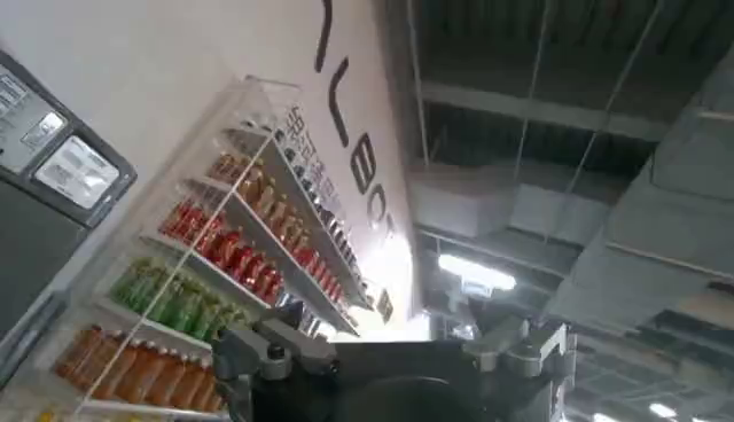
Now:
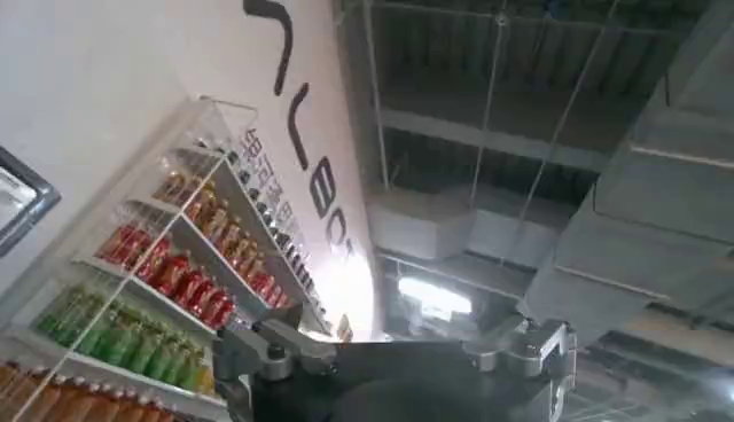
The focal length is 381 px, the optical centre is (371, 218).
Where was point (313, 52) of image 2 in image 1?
[353, 25]
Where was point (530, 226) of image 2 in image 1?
[578, 201]
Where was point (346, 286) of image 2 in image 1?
[387, 261]
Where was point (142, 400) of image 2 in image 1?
[204, 364]
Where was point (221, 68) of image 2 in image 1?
[265, 46]
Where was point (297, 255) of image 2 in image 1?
[340, 231]
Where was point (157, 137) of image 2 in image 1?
[208, 117]
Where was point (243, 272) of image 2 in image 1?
[290, 247]
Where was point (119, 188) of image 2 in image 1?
[177, 167]
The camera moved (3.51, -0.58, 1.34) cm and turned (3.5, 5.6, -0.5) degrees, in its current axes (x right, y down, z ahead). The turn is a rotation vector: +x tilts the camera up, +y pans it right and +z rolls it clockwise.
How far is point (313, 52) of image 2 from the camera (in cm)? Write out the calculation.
Match in image 1: (353, 25)
Lens distortion: small
Corrected for the turn = (353, 25) rotated by (-3.5, -5.6, 0.5) degrees = (318, 52)
Shift in x = 318 - 313 = 5 px, too small to triangulate
Estimated depth ~ 282.3 cm
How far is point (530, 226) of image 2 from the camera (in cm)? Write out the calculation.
Match in image 1: (578, 201)
Lens distortion: small
Corrected for the turn = (578, 201) rotated by (-3.5, -5.6, 0.5) degrees = (532, 226)
Shift in x = 532 - 530 = 2 px, too small to triangulate
Estimated depth ~ 460.9 cm
